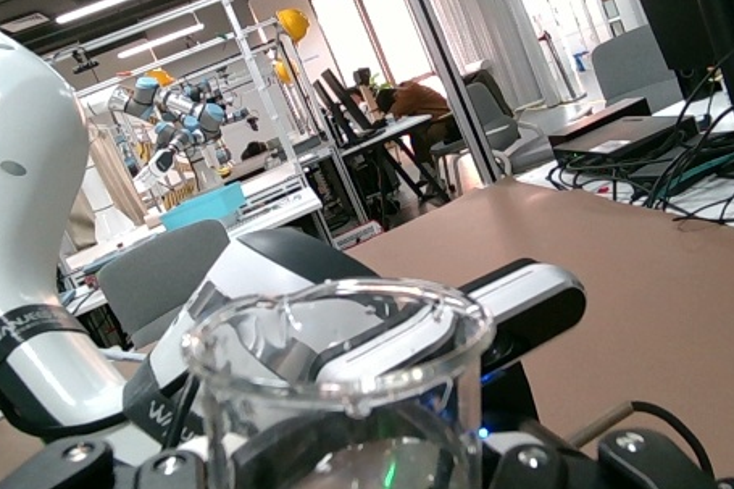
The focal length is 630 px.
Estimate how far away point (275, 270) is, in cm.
22.9
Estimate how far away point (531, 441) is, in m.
0.121
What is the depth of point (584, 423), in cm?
50.4
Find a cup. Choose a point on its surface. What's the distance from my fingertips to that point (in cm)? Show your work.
Where the fingertips would meet: pixel (370, 397), depth: about 16.4 cm
Cup: pixel (341, 384), depth: about 10.3 cm
Ahead = object depth - fingertip depth = 10.3 - 16.4 = -6.1 cm
Right of the fingertips: about -0.1 cm
Down from the fingertips: about -2.4 cm
Straight-line distance = sqrt(ahead^2 + right^2 + down^2) = sqrt((-6.1)^2 + (-0.1)^2 + (-2.4)^2) = 6.6 cm
